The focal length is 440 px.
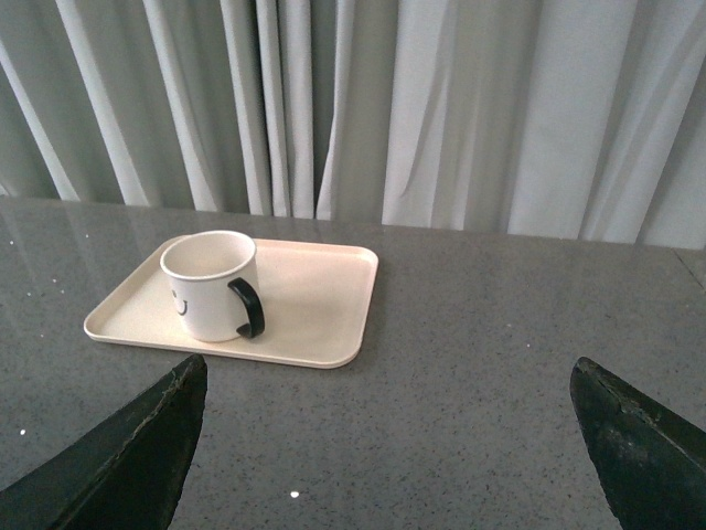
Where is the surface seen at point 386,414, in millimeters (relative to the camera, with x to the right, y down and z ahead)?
(29, 126, 382)

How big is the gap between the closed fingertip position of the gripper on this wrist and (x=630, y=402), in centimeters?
4.8

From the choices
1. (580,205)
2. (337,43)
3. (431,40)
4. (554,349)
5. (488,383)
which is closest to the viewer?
(488,383)

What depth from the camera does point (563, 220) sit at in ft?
2.039

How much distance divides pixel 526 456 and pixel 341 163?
0.461 meters

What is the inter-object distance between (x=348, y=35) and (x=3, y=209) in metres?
0.660

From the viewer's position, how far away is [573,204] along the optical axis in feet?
1.980

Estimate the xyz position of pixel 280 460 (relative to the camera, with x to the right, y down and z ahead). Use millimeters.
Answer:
(-57, 151, 345)

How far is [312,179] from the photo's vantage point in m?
0.675

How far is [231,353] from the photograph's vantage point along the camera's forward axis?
0.436 meters

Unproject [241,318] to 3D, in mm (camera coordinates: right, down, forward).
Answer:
(-114, 49, 446)

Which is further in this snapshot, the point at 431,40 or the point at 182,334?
the point at 431,40

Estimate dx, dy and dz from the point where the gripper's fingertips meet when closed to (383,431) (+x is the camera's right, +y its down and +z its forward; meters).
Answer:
(0.017, 0.112, 0.267)

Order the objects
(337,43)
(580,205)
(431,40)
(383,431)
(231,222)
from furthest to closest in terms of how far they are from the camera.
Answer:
(231,222) → (580,205) → (337,43) → (431,40) → (383,431)

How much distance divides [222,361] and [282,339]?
0.065 meters

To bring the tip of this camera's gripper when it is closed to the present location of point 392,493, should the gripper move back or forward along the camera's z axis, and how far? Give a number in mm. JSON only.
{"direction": "forward", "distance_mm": 221}

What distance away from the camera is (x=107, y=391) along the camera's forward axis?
0.407 metres

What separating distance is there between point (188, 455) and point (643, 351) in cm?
48.6

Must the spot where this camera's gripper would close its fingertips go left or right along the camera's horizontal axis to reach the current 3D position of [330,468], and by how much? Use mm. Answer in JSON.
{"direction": "left", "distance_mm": 26}

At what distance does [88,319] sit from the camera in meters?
0.477

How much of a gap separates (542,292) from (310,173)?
36.7 centimetres

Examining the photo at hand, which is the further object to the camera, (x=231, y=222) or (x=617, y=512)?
(x=231, y=222)

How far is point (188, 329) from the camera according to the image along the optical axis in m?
0.457

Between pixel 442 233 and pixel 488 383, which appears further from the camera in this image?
pixel 442 233

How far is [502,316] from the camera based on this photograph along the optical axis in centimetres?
49.4

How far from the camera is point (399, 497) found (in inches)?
12.55

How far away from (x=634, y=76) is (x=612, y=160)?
10.1 cm
